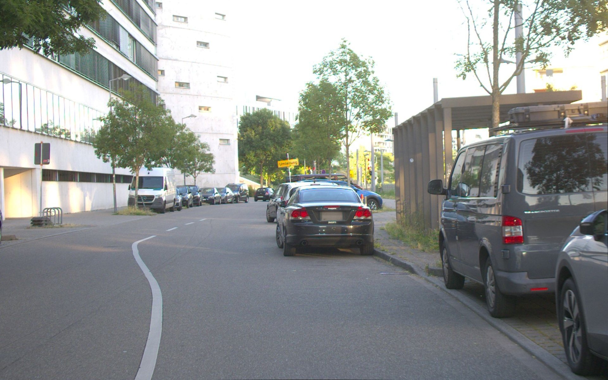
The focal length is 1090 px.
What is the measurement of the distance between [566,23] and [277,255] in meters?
8.30

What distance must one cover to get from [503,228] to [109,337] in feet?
13.5

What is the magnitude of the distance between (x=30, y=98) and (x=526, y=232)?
145 ft

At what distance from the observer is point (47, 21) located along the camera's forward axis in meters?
17.2

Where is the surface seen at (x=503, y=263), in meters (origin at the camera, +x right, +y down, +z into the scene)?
(2.03, 0.77, 10.92)

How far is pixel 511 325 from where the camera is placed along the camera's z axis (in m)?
11.0

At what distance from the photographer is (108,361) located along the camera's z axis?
9.08 metres

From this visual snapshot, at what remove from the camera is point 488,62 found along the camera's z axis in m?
16.8

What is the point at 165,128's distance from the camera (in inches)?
2189

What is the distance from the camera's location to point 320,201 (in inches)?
833

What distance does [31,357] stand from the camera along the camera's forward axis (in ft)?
30.6

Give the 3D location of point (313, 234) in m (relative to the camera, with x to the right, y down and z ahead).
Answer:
(0.21, 0.91, 20.76)

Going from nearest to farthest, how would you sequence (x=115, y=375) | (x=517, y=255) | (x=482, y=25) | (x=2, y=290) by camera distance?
(x=115, y=375)
(x=517, y=255)
(x=2, y=290)
(x=482, y=25)

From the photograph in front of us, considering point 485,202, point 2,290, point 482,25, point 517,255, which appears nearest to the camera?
point 517,255

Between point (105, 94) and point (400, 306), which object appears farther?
point (105, 94)

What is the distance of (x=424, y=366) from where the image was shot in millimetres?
8910

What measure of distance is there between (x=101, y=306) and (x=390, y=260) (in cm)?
826

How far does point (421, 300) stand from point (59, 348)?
204 inches

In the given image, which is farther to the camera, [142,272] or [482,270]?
[142,272]

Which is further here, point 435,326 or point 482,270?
point 482,270

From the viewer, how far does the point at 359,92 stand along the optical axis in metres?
43.2

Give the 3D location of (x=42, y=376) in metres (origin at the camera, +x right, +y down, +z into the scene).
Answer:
(-2.00, 1.46, 8.37)

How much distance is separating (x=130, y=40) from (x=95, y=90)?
14324 mm
